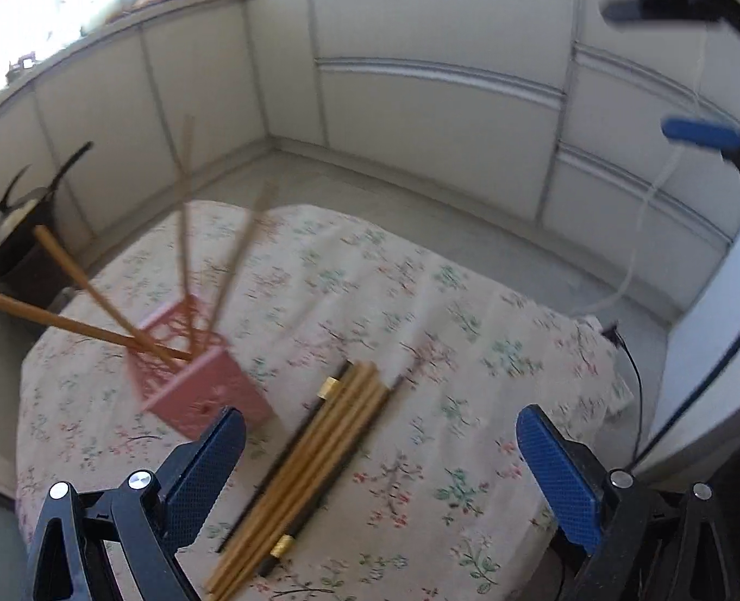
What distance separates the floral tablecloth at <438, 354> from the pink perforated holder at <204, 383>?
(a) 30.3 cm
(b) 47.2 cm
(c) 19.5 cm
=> c
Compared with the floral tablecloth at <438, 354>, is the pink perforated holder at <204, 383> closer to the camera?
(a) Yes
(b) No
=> a
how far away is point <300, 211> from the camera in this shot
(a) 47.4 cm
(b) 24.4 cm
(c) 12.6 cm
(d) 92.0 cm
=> a
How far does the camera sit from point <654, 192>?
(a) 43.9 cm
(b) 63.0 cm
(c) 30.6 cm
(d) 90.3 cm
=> a
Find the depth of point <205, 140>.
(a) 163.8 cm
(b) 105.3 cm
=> b
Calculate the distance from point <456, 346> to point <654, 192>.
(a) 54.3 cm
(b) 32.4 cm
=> a
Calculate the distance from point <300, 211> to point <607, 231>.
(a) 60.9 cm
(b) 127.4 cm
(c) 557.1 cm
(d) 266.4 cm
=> a
